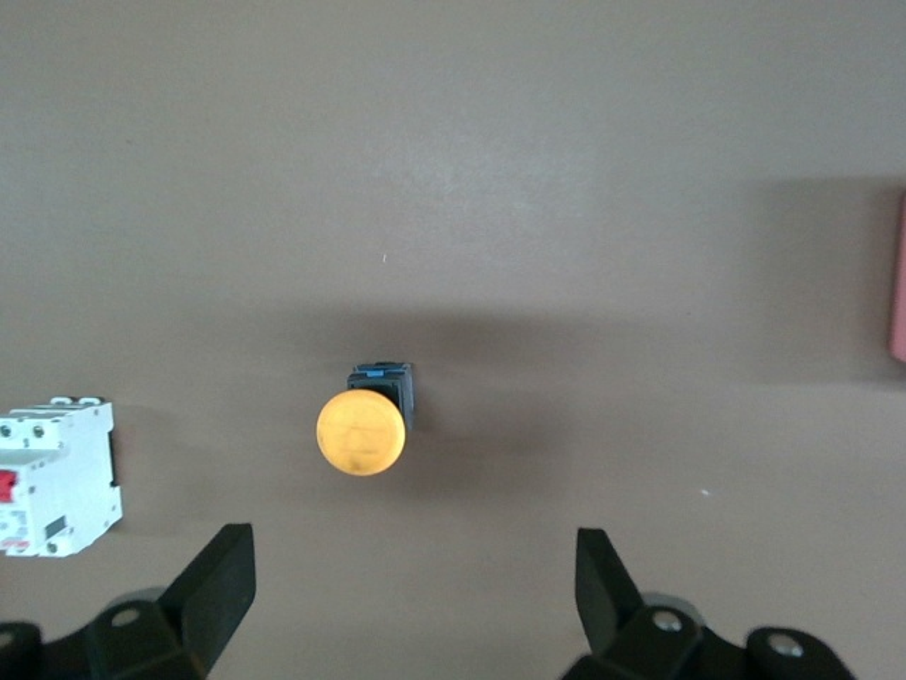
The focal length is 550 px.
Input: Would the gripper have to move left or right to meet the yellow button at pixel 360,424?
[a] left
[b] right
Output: [a]
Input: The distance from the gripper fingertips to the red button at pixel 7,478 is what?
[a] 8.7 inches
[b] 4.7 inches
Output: [a]
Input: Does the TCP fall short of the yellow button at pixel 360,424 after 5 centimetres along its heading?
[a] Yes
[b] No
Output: [a]
